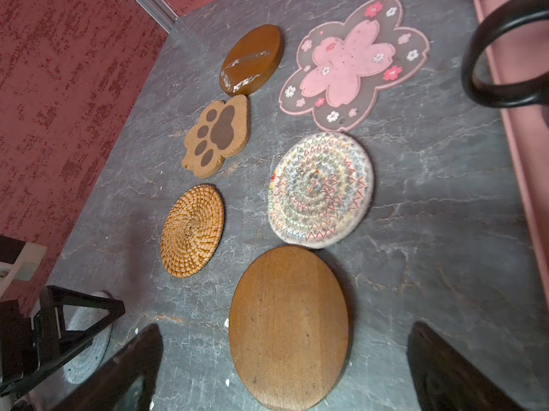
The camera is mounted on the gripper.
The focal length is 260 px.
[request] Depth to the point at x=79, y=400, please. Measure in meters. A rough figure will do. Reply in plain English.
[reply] The z-distance from the camera to the point at x=79, y=400 is 0.07 m.
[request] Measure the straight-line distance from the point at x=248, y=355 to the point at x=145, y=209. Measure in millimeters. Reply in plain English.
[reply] As the crow flies, the point at x=248, y=355 to the point at x=145, y=209 is 277 mm.
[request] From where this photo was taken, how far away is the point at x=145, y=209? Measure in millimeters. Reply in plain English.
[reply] Measured from the camera, the point at x=145, y=209 is 399 mm away.
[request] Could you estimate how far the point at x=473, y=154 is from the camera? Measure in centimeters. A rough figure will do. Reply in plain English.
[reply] The range from the camera to the point at x=473, y=154 is 18 cm.
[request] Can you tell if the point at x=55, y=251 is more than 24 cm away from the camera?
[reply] yes
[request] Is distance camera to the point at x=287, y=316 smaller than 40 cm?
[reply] yes
